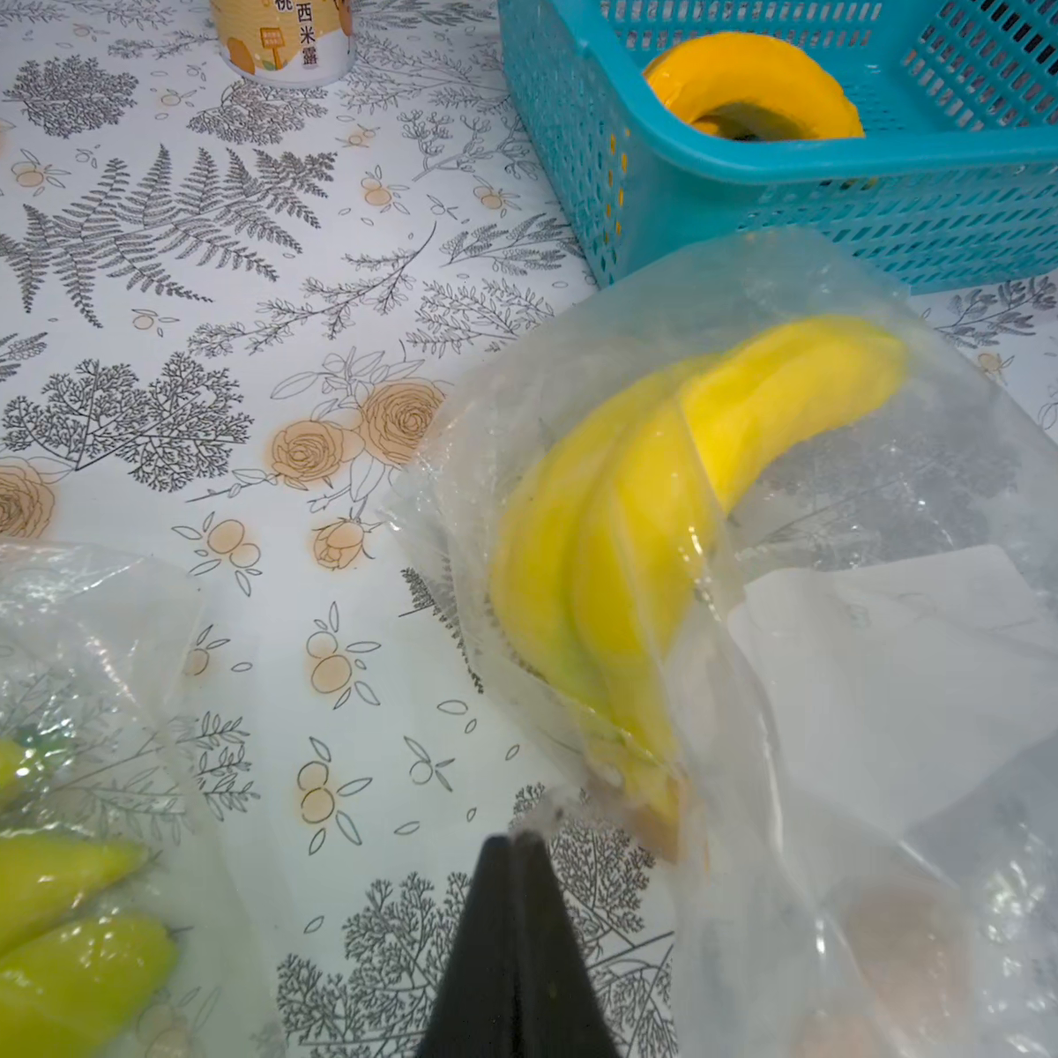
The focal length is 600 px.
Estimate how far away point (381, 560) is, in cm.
21.5
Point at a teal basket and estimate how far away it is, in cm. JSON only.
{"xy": [967, 85], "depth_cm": 37.6}
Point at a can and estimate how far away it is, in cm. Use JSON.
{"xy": [286, 38], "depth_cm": 30.6}
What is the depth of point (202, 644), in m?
0.19
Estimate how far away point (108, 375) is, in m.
0.23
